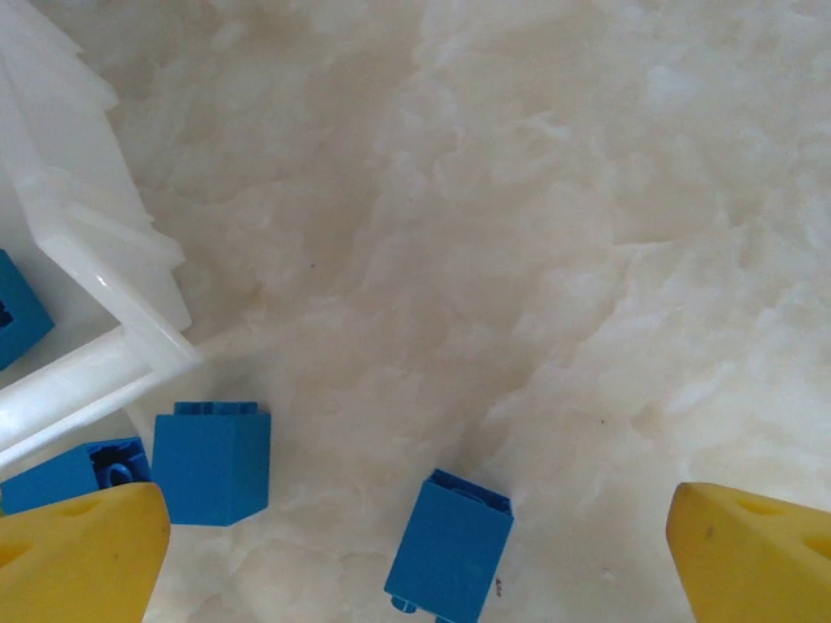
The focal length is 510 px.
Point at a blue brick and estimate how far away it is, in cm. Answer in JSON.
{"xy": [460, 525], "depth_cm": 16.6}
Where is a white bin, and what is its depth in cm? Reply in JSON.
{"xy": [79, 234], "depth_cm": 15.6}
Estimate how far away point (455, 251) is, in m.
0.213
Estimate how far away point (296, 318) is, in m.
0.218
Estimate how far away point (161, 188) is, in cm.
23.8
